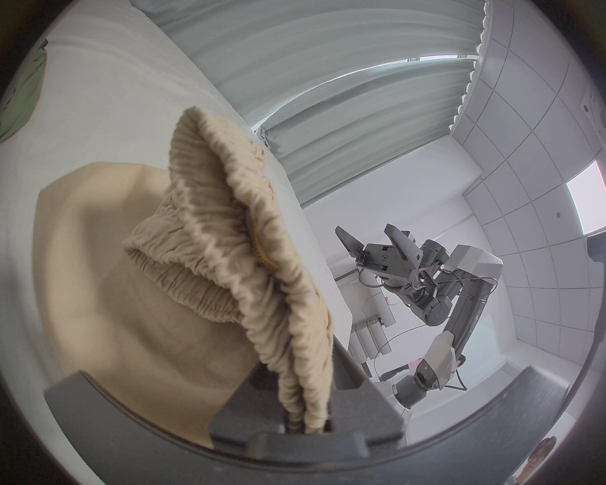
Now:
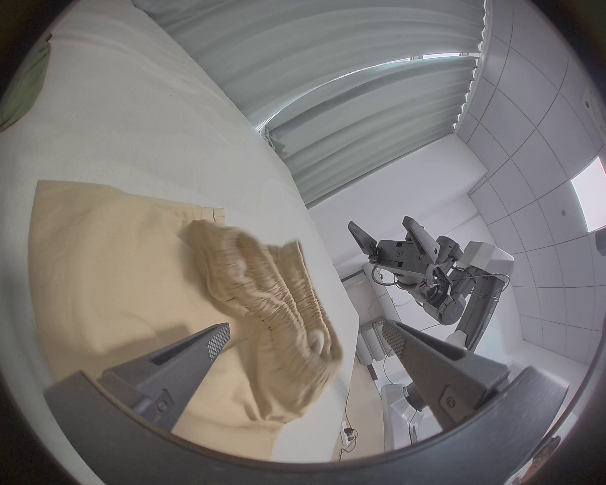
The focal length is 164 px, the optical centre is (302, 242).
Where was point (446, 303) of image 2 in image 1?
[431, 305]
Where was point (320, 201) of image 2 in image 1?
[315, 201]
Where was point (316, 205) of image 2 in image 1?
[311, 205]
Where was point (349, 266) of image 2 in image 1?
[343, 265]
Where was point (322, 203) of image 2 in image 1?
[316, 203]
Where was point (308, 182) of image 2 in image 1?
[303, 182]
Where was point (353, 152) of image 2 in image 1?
[348, 152]
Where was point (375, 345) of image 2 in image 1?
[369, 343]
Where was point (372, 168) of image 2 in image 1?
[367, 168]
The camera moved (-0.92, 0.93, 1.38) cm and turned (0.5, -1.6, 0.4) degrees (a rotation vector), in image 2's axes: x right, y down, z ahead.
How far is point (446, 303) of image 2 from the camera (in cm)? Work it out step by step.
Same point in image 1: (431, 305)
Lens distortion: too large to triangulate
Depth by eye ≈ 22.7 cm
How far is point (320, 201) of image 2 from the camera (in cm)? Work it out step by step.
Same point in image 1: (315, 201)
Lens distortion: small
Corrected for the turn = (315, 201) rotated by (-0.5, 1.6, -0.4) degrees = (319, 202)
Shift in x = 319 − 320 = -1 px, too small to triangulate
Depth by eye ≈ 220.1 cm
